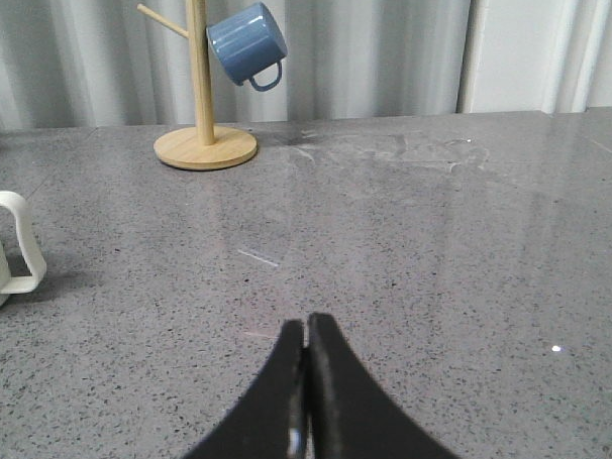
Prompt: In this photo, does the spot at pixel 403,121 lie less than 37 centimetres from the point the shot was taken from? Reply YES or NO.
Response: NO.

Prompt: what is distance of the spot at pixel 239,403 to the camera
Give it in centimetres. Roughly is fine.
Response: About 8 centimetres.

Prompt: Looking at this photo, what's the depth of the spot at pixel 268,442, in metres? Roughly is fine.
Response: About 0.07 metres.

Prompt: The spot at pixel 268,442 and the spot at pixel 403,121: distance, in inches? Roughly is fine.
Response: About 28 inches.

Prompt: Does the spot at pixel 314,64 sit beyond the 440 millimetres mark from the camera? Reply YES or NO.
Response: YES.

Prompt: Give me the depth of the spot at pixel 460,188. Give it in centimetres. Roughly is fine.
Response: About 52 centimetres.

